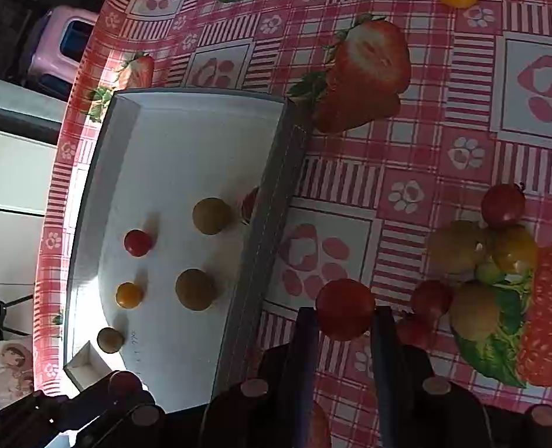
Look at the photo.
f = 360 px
the camera and the point at (356,153) less than 12cm apart?
=> No.
the camera and the point at (541,250) less than 6cm apart?
=> No.
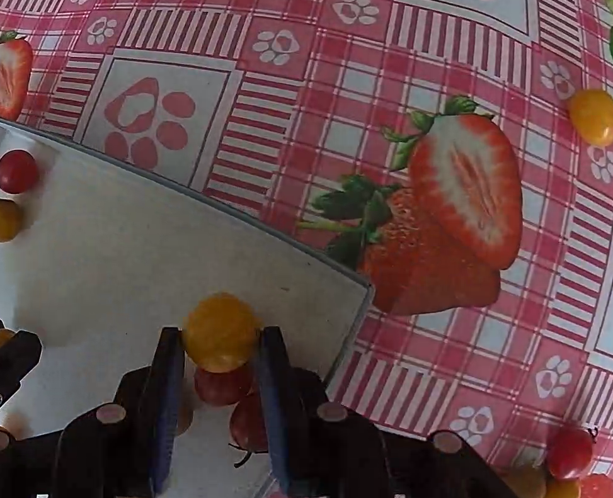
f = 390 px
the camera and the point at (67,315) less than 30cm apart?
=> Yes.
the camera and the point at (236,336) less than 6.9cm apart?
=> No.
